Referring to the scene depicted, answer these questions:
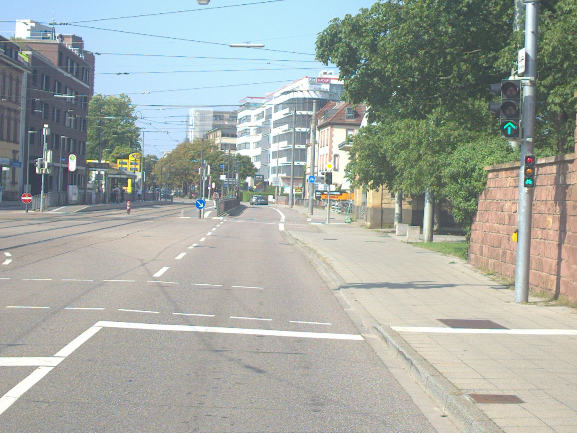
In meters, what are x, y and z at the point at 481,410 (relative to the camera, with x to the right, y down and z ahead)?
(1.30, 1.30, 8.34)

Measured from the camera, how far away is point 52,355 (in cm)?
1094

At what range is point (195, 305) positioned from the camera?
636 inches

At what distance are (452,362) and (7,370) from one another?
12.5 feet

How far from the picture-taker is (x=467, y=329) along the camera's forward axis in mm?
13919

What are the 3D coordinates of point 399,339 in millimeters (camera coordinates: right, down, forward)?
(1131, 1240, 12569)

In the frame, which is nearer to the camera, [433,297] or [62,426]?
[62,426]

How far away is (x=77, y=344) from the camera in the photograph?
455 inches

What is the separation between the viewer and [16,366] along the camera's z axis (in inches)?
403

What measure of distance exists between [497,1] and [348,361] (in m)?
17.3

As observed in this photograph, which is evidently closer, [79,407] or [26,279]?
[79,407]

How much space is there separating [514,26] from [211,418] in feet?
72.3

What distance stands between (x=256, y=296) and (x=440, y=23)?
13337mm

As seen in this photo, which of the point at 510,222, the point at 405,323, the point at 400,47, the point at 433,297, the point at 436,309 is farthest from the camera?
the point at 400,47

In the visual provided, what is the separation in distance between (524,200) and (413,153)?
23.6m

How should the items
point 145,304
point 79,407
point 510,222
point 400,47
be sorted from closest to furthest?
point 79,407 → point 145,304 → point 510,222 → point 400,47

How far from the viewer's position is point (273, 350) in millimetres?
12091

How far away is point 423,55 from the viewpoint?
28847 millimetres

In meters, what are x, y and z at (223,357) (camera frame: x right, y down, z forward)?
(-0.61, 1.29, 11.42)

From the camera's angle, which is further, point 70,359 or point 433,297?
point 433,297

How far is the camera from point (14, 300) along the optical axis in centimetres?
1590

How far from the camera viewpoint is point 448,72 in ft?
102

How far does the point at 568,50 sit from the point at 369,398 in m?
16.0
